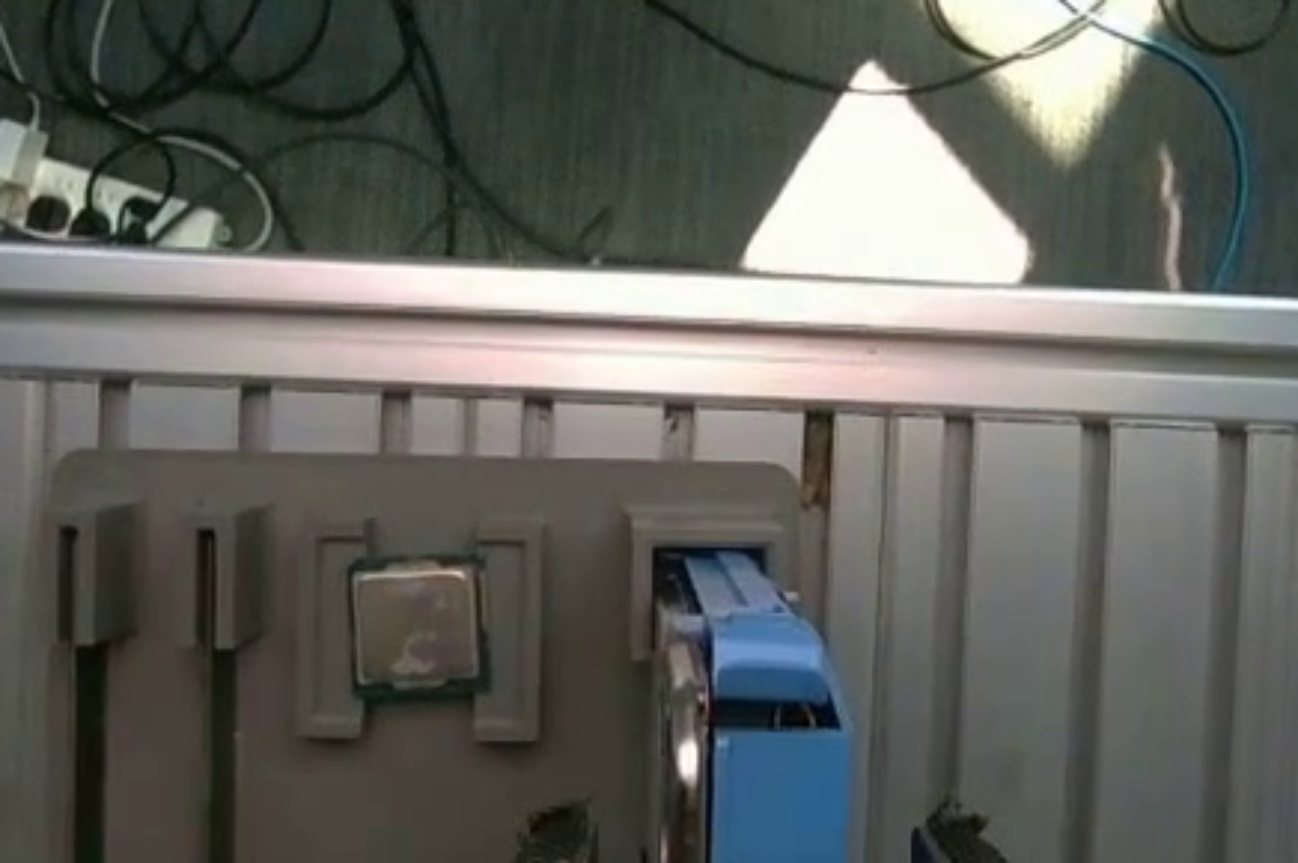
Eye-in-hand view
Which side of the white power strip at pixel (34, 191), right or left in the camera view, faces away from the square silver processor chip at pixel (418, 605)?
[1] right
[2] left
2
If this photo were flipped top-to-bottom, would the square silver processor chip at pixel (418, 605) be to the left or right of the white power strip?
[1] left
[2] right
2
